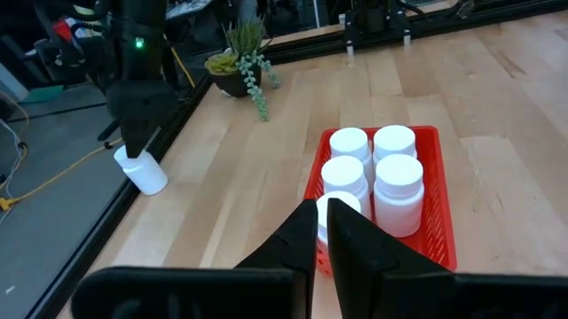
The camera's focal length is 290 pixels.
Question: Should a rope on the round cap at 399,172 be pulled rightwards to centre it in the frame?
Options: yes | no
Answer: no

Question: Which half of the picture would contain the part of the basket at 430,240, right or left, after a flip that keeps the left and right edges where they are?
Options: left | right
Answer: right

